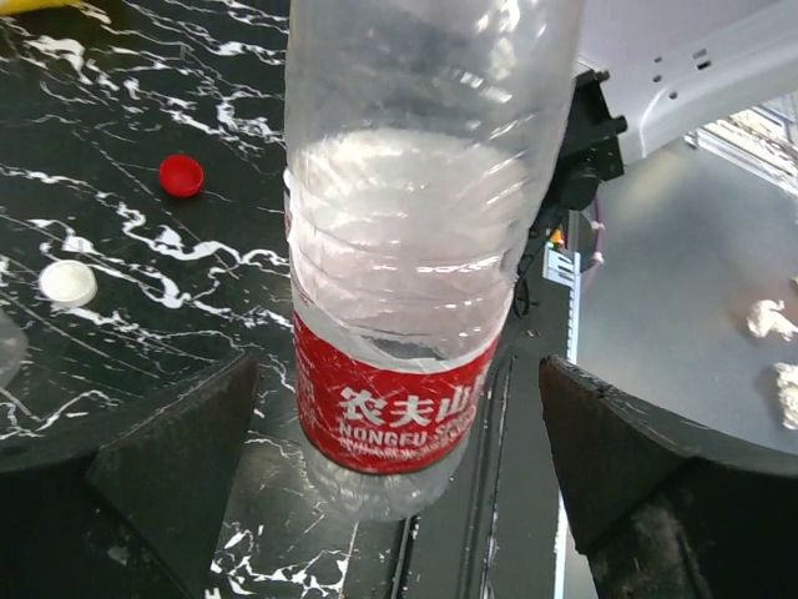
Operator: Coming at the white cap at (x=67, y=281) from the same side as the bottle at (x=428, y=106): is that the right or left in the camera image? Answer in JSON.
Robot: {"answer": "right"}
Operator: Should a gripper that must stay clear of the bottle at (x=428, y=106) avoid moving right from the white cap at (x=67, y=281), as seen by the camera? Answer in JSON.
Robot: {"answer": "yes"}
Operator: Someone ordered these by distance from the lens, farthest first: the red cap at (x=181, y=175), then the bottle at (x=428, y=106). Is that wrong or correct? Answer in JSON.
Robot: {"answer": "correct"}
